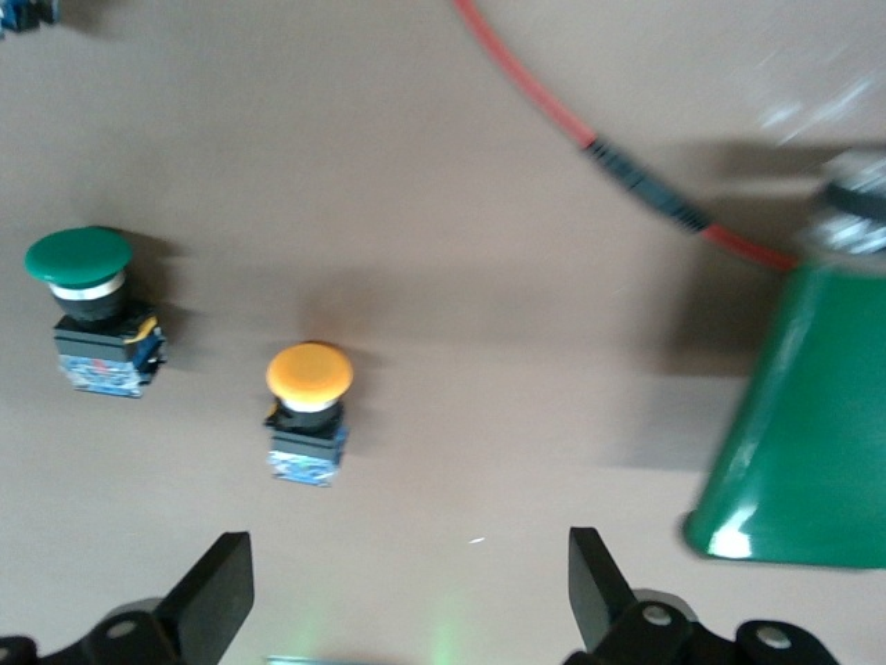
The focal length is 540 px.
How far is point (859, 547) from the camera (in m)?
0.23
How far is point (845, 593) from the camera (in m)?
0.38
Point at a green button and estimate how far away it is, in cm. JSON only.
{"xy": [75, 256], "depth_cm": 22.6}
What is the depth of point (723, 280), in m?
0.24
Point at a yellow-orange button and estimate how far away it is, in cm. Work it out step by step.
Position in the image: (309, 374)
Opposite edges: (283, 401), (335, 349)
Span in pixels = sqrt((335 - 283)^2 + (401 - 349)^2) = 74 px
Real span ≈ 3.5 cm
Distance from the camera = focal length * real span / span in pixels = 540 * 3.5 / 74 = 25.5 cm
